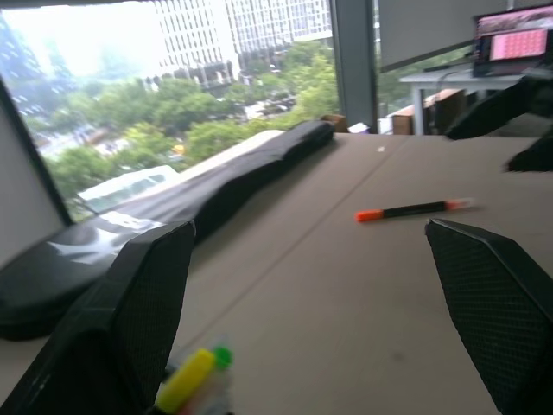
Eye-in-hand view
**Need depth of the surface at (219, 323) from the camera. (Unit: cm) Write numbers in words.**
Thirty centimetres.

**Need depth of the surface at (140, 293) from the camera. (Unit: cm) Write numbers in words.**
Seven centimetres.

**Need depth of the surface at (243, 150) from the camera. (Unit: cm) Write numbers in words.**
Seventy-one centimetres.

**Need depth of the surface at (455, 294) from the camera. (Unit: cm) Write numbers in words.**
Nine centimetres.

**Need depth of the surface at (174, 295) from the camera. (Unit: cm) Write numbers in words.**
Eight centimetres.

